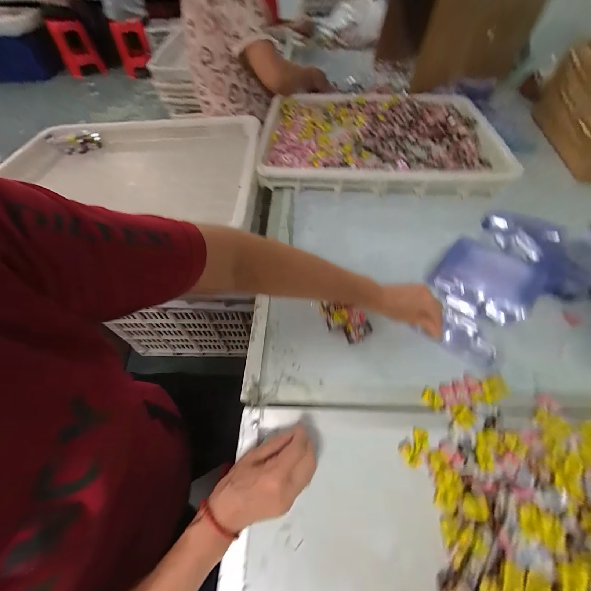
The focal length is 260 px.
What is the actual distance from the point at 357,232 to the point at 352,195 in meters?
0.10

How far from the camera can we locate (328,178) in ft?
2.06

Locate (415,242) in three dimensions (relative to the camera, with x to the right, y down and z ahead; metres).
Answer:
(0.295, -0.131, 0.634)

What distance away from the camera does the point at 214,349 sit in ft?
3.60

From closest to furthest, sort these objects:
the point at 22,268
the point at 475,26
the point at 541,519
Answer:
1. the point at 22,268
2. the point at 541,519
3. the point at 475,26

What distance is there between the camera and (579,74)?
83.5 centimetres

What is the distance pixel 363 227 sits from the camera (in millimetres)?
640

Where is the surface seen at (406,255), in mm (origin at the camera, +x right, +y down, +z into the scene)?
(283, -103, 658)

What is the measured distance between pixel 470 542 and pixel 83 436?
15.11 inches

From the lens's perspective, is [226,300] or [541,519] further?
[226,300]

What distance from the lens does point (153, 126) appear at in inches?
29.85

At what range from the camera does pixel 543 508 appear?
0.27 m

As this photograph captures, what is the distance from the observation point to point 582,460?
30.6cm

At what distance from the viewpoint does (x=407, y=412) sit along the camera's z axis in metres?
0.35

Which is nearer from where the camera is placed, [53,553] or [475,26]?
[53,553]

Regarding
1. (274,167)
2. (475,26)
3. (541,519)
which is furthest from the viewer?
(475,26)

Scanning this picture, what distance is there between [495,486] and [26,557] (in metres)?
0.43

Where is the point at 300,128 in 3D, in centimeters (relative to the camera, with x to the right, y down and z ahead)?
(1.6, -51.3, 79.3)

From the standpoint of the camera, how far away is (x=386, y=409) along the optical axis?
0.36 meters

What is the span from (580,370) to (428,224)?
0.37 meters

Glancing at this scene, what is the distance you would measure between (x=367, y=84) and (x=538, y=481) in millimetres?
1133

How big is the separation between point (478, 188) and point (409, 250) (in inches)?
8.23
